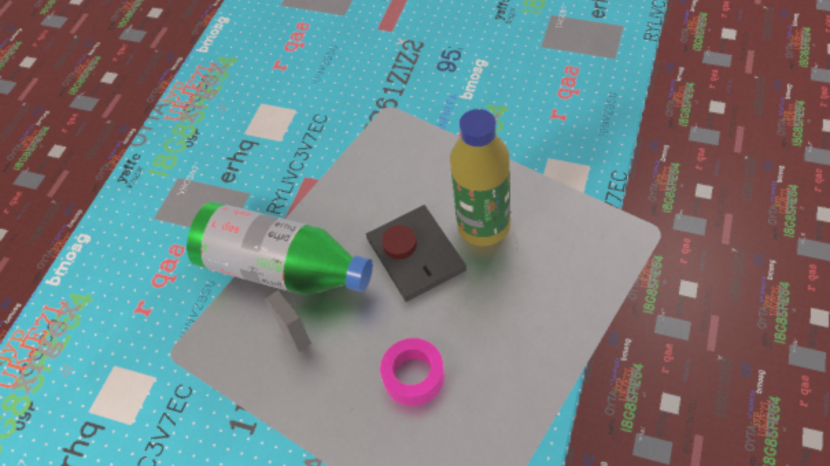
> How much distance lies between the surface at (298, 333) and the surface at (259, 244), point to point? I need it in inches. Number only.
3
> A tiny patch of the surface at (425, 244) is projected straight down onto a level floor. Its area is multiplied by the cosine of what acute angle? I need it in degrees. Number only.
0
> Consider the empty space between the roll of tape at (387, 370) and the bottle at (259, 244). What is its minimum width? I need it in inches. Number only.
2
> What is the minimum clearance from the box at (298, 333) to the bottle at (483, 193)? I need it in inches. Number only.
7
